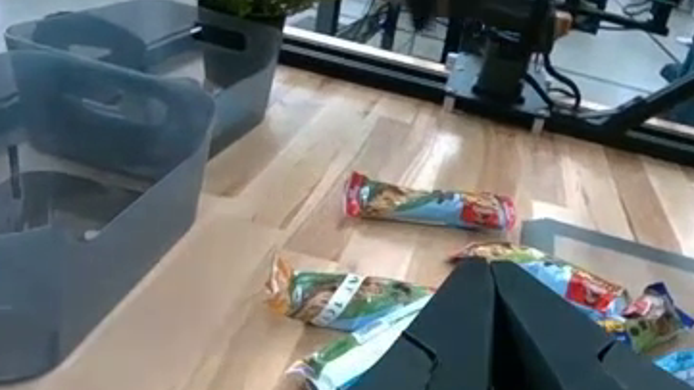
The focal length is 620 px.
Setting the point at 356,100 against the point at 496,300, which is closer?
the point at 496,300

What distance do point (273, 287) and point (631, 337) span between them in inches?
8.56

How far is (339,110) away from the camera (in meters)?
0.694

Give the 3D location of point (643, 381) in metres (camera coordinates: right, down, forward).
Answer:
(0.030, 0.019, 0.060)

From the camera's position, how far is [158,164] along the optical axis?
455mm

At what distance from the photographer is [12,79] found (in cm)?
46.2

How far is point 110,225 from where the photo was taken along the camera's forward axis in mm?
316

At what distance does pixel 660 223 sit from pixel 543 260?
22.3 cm

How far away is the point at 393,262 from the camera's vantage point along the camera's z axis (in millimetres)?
432

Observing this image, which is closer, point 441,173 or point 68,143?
point 68,143

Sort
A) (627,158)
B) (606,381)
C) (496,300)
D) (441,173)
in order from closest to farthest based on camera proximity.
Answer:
(606,381)
(496,300)
(441,173)
(627,158)

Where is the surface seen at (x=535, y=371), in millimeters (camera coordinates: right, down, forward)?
(22, 21, 71)

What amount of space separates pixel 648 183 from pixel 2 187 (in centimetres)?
59.5

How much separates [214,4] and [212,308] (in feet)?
1.213

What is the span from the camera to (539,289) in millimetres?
87

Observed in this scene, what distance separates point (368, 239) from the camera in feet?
1.499

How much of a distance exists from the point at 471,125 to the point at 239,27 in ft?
0.918

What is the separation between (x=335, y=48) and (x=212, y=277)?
0.509m

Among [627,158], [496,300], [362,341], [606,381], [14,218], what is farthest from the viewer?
[627,158]

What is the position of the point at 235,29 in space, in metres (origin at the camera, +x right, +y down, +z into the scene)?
(-0.106, -0.162, 0.627)

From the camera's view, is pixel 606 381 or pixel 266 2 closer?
pixel 606 381

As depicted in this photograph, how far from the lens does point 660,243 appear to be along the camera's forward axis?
52.2 cm

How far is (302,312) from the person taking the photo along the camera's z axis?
0.355 meters
